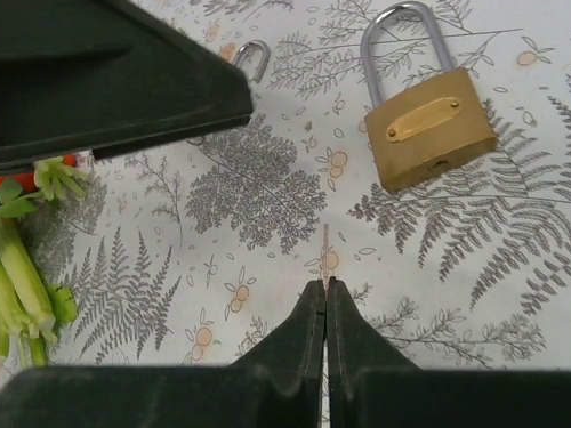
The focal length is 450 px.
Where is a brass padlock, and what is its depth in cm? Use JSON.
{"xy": [428, 130], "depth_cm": 21.2}
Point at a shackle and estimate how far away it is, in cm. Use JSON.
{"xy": [426, 14], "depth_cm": 24.2}
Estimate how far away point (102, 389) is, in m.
0.034
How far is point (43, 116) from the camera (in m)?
0.112
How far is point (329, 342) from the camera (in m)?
0.094
